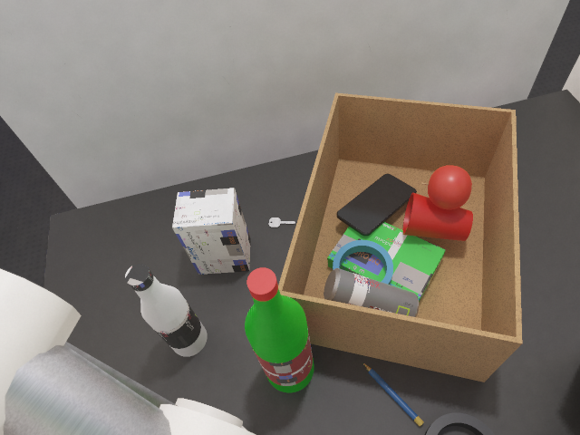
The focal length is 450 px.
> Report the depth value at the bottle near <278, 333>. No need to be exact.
~51cm.
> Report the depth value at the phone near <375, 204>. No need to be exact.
~81cm.
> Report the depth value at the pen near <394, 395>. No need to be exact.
~65cm.
